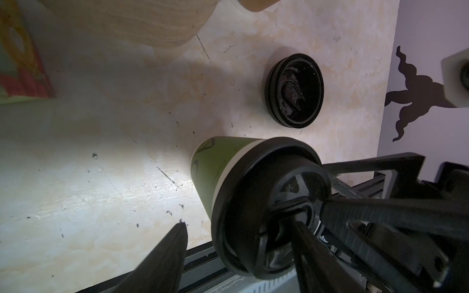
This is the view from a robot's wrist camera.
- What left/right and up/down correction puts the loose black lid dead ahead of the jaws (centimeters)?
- 8.4 centimetres right / 4.1 centimetres up
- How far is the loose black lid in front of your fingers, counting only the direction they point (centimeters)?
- 17.9 centimetres
